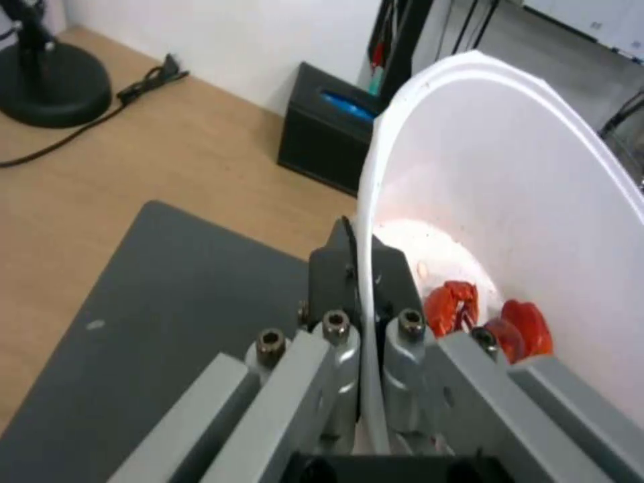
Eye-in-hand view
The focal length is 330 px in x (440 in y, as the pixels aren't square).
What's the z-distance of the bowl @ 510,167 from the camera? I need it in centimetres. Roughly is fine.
21 centimetres.
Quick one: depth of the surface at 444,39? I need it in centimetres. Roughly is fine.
255 centimetres.
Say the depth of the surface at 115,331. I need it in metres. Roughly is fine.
0.34 metres.
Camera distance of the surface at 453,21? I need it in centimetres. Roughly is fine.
247 centimetres.
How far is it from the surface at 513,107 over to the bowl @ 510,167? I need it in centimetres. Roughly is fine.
3 centimetres.
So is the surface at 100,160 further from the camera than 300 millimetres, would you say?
Yes.
